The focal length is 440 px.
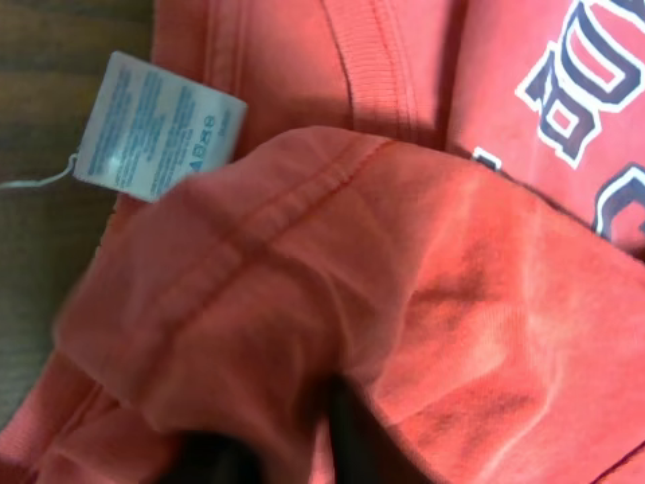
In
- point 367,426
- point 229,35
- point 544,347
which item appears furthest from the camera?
point 544,347

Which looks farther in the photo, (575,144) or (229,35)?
(575,144)

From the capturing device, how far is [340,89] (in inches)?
5.08

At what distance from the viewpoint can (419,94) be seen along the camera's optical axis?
136 millimetres

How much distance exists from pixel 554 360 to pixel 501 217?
0.053m

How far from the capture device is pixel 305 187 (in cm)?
11.0

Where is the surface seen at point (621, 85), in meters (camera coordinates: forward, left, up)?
(0.158, -0.104, 0.054)

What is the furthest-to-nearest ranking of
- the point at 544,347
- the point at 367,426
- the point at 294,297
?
the point at 544,347 > the point at 294,297 > the point at 367,426

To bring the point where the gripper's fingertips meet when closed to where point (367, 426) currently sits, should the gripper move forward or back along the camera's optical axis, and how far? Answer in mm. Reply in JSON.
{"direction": "back", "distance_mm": 25}

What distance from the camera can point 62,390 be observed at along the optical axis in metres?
0.109

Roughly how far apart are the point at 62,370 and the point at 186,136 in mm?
69

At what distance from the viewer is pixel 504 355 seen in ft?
0.457

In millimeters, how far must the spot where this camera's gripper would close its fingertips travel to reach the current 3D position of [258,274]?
27

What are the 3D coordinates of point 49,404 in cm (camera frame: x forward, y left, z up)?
(10.8, 7.1, -4.2)

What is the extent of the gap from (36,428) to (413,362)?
0.102m

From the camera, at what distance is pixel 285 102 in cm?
12.4

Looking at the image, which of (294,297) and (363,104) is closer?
(294,297)

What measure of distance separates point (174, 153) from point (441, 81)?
0.084m

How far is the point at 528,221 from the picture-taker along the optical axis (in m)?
0.143

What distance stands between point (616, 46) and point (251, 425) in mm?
169

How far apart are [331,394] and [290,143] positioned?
0.211 ft

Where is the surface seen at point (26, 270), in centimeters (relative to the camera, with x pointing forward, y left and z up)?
(10.7, 7.6, -0.7)

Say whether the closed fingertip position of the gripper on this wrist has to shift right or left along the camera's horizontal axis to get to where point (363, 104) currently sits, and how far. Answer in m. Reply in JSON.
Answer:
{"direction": "right", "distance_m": 0.019}

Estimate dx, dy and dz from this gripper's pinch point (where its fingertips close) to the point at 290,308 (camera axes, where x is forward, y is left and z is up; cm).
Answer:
(-0.2, -0.1, 2.0)

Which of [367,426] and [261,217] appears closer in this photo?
[367,426]

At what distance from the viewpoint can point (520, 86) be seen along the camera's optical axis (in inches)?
5.45

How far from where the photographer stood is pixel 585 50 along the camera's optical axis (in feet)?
0.494
